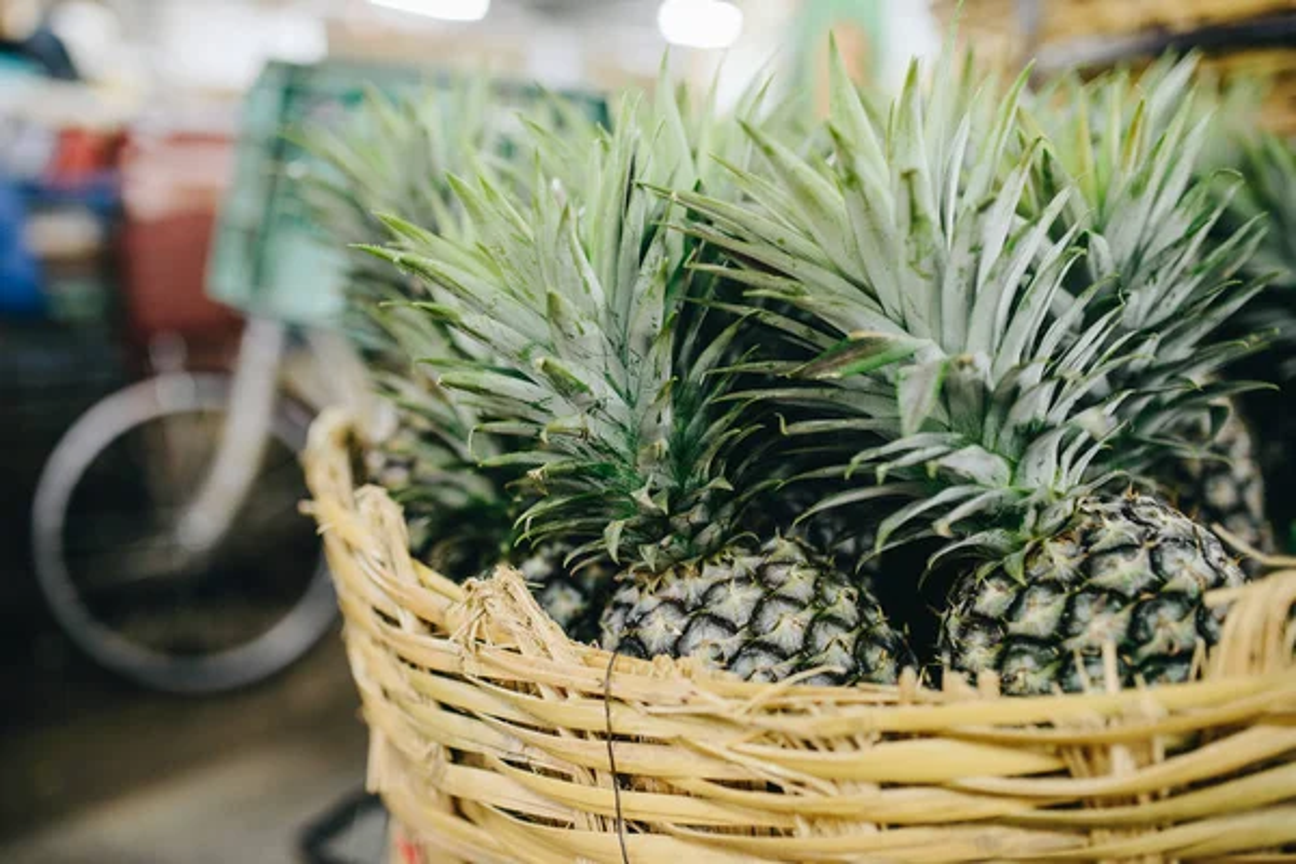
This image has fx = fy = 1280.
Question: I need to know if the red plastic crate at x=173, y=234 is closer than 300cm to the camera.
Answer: Yes.

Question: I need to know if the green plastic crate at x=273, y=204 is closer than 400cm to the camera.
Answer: Yes.

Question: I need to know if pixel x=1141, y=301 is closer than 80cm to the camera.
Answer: No.

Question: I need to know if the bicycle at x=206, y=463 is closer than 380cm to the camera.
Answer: Yes.

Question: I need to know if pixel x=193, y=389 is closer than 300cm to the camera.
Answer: Yes.

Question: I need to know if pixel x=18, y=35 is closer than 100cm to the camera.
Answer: No.

